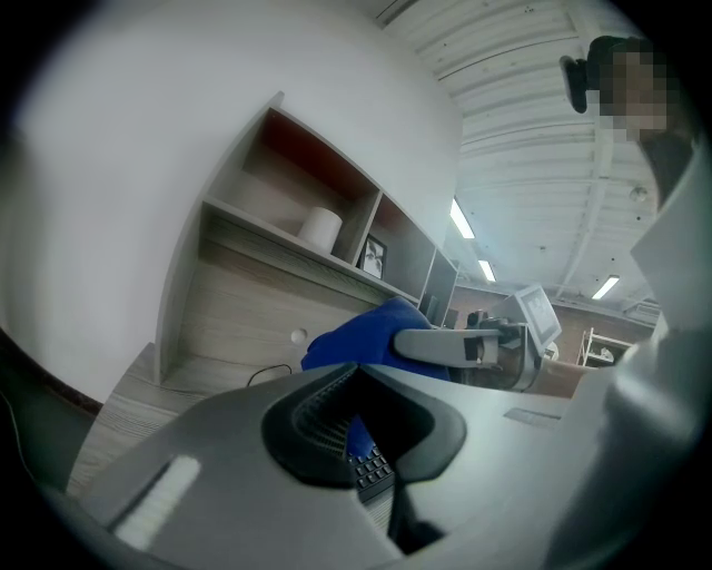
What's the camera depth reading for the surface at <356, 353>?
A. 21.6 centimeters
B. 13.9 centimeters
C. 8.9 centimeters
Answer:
B. 13.9 centimeters
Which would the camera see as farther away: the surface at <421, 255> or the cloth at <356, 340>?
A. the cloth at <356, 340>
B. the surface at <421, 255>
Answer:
B. the surface at <421, 255>
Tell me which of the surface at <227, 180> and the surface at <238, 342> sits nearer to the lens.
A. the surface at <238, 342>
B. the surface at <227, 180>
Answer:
B. the surface at <227, 180>
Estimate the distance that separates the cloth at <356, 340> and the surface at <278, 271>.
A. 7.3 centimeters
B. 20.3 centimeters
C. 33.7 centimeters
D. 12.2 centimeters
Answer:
C. 33.7 centimeters
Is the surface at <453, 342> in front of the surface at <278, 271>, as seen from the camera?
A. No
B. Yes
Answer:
B. Yes
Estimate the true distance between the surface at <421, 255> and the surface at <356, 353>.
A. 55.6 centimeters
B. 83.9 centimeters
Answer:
A. 55.6 centimeters
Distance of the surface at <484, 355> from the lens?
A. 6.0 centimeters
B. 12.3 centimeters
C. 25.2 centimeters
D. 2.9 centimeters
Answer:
B. 12.3 centimeters
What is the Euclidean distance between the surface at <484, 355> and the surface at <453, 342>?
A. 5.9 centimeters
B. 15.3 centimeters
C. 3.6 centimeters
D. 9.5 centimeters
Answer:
C. 3.6 centimeters
